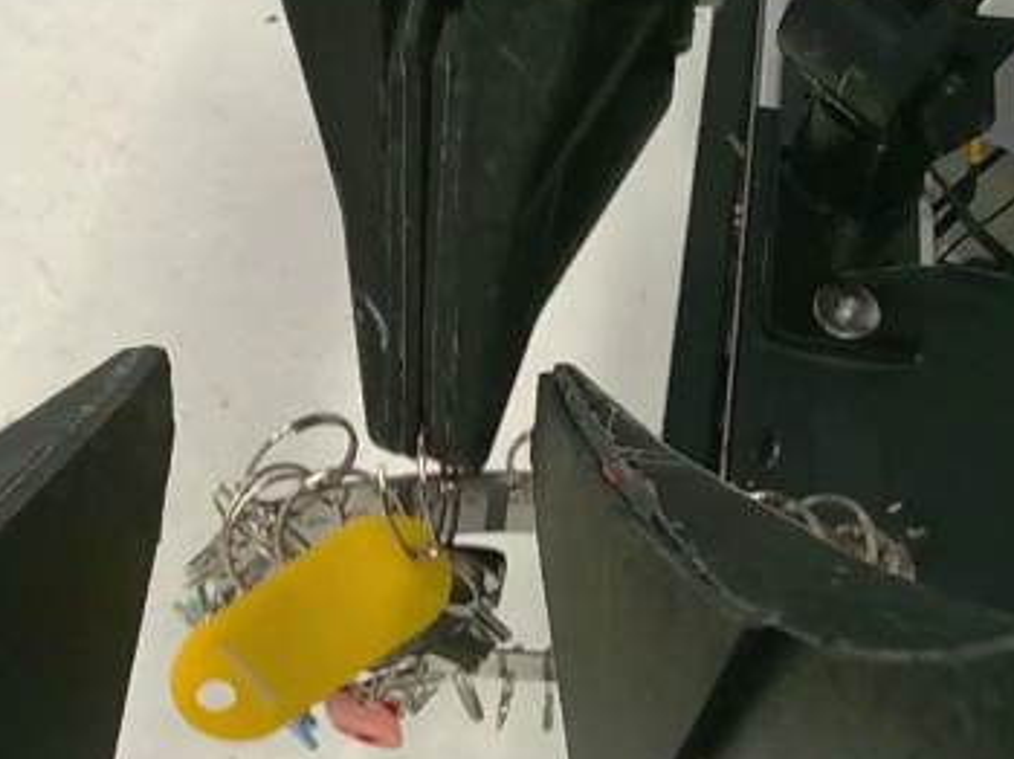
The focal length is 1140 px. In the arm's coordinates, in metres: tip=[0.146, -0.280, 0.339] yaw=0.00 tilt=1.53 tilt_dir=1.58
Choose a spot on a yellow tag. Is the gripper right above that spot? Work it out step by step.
Yellow tag: pixel (354, 598)
Going straight down, the gripper lands at: (363, 512)
Offset right in the image ≈ -0.001 m
Offset up in the image ≈ -0.013 m
Image right, in the arm's axes = (cos(yaw), sin(yaw)) = (cos(0.00), sin(0.00)) = (1.000, 0.000)
Image up, in the arm's axes = (-sin(yaw), cos(yaw)) = (0.000, 1.000)
Move = offset right · image right + offset up · image up = -0.001 · (1.000, 0.000) + (-0.013) · (0.000, 1.000) = (-0.001, -0.013) m
Target = tip + move = (0.146, -0.280) + (-0.001, -0.013) = (0.145, -0.293) m
Length of the move = √((-0.001)² + (-0.013)²) = 0.013 m
Lined up (within 0.02 m)? 0.013 < 0.02, so yes
